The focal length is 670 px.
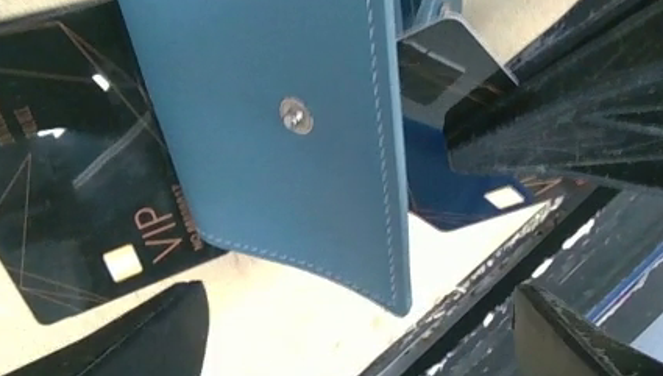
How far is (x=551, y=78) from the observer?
13.8 centimetres

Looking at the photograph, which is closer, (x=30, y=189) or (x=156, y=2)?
(x=156, y=2)

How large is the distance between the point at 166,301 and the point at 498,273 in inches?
7.75

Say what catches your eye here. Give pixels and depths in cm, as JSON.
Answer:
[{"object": "black card", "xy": [58, 170], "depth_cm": 18.3}]

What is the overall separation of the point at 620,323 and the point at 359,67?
28.7 cm

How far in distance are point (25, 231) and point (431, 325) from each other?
0.555ft

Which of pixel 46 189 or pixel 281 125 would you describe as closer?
pixel 281 125

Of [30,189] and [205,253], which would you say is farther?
[205,253]

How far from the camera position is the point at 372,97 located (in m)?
0.126

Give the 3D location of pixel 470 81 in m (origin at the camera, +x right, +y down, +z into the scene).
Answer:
(0.031, -0.024, 0.148)

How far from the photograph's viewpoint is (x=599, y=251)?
12.31 inches

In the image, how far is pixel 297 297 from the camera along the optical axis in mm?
245

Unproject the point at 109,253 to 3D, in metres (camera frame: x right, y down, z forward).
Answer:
(-0.064, 0.019, 0.201)

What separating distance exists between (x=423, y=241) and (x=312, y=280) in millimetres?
47

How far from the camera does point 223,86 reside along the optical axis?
151 mm

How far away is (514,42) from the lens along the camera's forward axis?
0.231 m

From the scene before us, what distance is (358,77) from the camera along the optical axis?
12.5 centimetres

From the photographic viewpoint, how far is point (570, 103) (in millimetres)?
136
